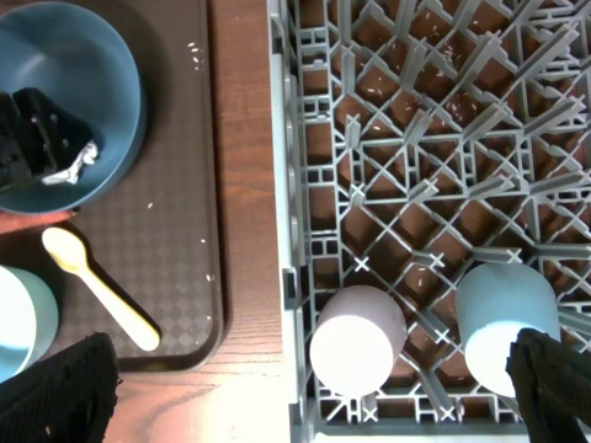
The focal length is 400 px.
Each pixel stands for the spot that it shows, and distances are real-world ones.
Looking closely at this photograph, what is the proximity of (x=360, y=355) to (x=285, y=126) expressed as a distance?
0.564ft

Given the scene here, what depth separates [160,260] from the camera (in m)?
0.401

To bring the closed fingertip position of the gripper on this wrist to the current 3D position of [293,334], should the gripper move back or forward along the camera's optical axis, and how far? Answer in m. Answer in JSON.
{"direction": "forward", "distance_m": 0.190}

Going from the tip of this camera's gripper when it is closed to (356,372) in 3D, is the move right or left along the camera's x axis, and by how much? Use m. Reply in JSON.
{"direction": "right", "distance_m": 0.040}

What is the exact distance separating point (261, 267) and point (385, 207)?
13.2 centimetres

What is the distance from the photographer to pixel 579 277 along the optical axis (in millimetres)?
334

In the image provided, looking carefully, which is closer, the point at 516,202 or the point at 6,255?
the point at 516,202

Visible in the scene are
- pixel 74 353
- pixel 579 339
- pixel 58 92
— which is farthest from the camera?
pixel 58 92

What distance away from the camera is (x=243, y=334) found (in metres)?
0.387

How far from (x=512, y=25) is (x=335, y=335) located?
316 mm

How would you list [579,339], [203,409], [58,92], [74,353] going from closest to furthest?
[74,353] → [579,339] → [203,409] → [58,92]

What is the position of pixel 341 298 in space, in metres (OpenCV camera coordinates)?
(0.037, 0.061, 0.319)

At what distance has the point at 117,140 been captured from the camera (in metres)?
0.406

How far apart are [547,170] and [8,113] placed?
437mm

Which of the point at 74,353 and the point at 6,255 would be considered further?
the point at 6,255

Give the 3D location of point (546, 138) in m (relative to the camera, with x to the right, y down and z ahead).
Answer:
(0.225, -0.074, 0.349)

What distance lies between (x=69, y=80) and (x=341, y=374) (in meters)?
0.395

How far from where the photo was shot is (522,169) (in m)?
0.351

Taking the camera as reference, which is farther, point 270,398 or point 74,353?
point 270,398

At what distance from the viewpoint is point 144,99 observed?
1.259 ft

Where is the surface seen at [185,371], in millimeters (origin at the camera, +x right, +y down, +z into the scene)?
(-103, 141, 379)

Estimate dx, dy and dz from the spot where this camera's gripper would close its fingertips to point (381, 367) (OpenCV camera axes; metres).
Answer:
(0.056, 0.064, 0.174)

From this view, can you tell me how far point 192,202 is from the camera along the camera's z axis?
39.9 cm

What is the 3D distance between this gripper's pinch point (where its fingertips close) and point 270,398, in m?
0.316

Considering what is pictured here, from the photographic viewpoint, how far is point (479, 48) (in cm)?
30.9

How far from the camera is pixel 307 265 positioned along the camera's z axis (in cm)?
36.4

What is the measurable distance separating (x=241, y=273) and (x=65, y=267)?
179mm
